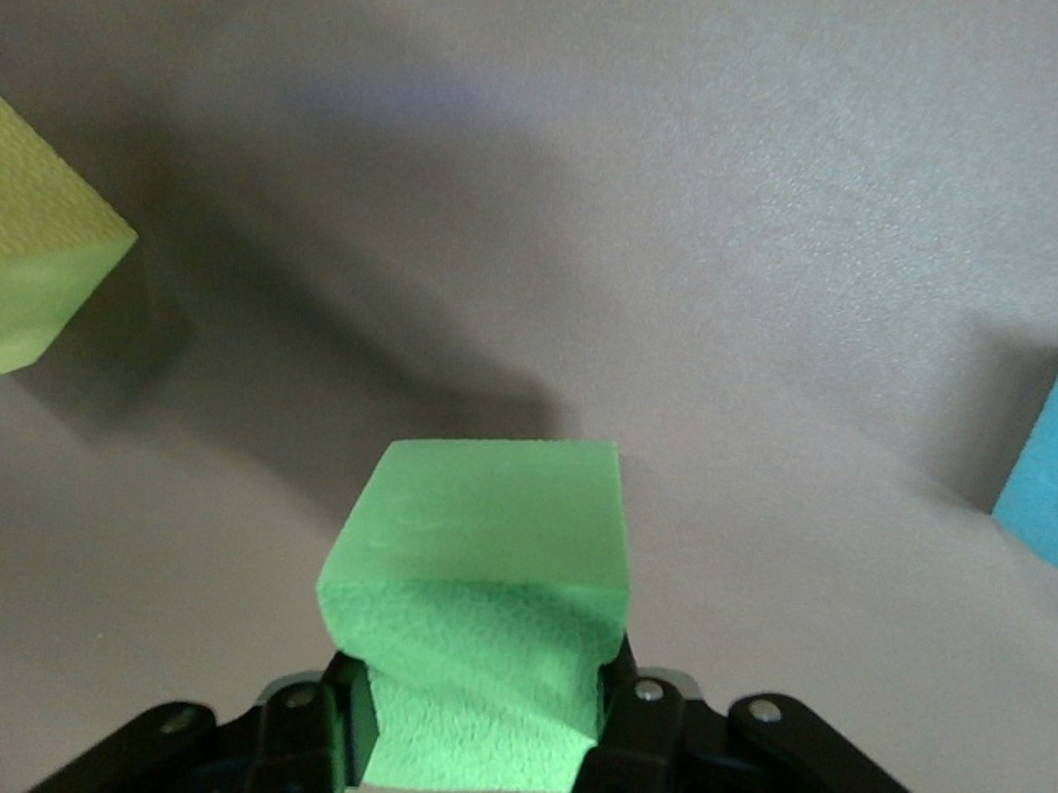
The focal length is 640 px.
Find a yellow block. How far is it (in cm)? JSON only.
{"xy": [63, 238], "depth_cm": 16.9}
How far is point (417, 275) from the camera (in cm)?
19.1
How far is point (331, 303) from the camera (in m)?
0.20
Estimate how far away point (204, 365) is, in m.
0.20
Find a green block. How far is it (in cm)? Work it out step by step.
Position in the image: (475, 574)
Edges: (323, 616), (625, 616)
Span in the image = 625 - 323 = 302 px
Real span ≈ 5.8 cm
Depth = focal length · real span / span in the image = 640 · 5.8 / 302 = 12.3 cm
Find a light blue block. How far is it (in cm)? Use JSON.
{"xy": [1027, 508], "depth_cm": 18.9}
